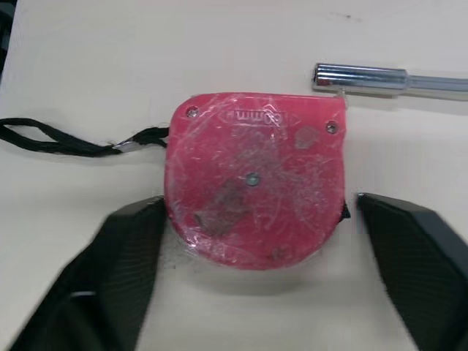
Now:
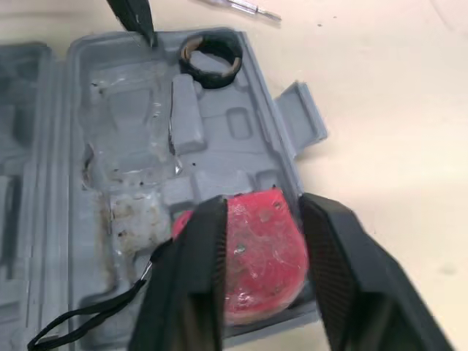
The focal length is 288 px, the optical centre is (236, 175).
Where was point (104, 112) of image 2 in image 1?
out of view
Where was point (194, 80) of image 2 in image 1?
out of view
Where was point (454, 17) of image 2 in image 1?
out of view
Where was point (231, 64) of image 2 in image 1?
out of view
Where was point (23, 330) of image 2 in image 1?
out of view
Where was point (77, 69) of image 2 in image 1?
out of view
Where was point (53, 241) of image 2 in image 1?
out of view
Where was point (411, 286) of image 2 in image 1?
on the gripper
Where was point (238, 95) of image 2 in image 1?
out of view
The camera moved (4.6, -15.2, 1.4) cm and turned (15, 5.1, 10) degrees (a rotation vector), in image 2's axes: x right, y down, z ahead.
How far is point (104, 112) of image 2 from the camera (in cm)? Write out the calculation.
Same point in image 1: out of view, so can't triangulate
Estimated depth ≈ 18.7 cm
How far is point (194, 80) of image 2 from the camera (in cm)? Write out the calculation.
Same point in image 1: out of view, so can't triangulate
Estimated depth ≈ 19.9 cm
